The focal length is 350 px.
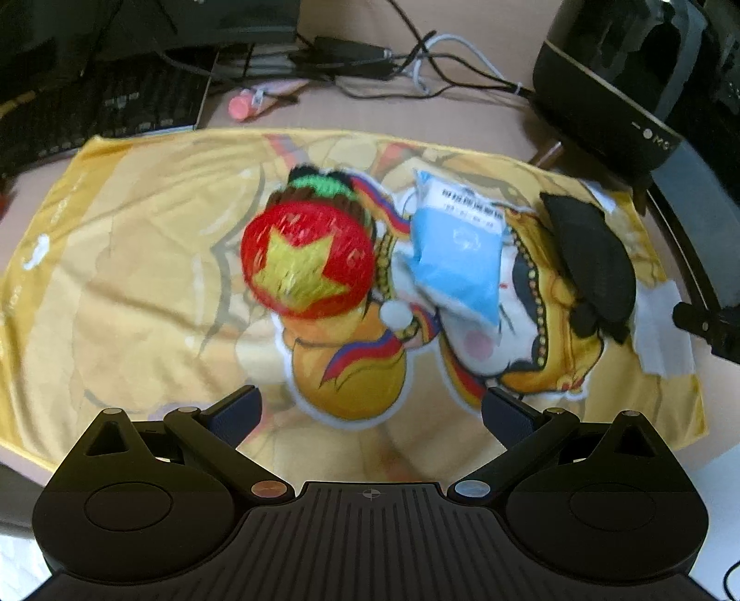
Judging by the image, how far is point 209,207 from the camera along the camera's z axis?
0.891 ft

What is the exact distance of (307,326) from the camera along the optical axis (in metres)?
0.22

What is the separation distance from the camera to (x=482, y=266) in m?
0.21

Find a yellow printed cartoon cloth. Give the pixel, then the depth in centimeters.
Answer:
(139, 287), 22.5 centimeters

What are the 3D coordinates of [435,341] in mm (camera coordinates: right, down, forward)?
(41, 24, 226)

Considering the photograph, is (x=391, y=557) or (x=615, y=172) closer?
(x=391, y=557)

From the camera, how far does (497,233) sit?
8.82 inches

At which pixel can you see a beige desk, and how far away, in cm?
(463, 120), 39.8 cm

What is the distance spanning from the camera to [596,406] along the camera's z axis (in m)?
0.21

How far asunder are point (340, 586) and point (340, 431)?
15.7 centimetres

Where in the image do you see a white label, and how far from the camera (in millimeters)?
(467,206), 231 millimeters

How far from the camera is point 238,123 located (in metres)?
0.33

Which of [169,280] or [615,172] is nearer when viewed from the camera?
[169,280]

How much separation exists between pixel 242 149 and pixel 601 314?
1.219ft

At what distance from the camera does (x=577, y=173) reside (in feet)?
1.19

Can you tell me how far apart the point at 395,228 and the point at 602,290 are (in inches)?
7.10

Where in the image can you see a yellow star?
[308,266]

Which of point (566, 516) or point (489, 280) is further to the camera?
point (489, 280)

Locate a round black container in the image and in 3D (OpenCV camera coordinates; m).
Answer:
[592,259], at (0.188, -0.039, 0.255)

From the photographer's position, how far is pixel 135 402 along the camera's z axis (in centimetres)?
18.1

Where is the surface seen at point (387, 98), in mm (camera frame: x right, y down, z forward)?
(18, -276, 407)

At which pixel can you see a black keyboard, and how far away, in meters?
[107, 111], 0.290 meters

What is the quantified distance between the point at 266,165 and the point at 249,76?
19.6cm
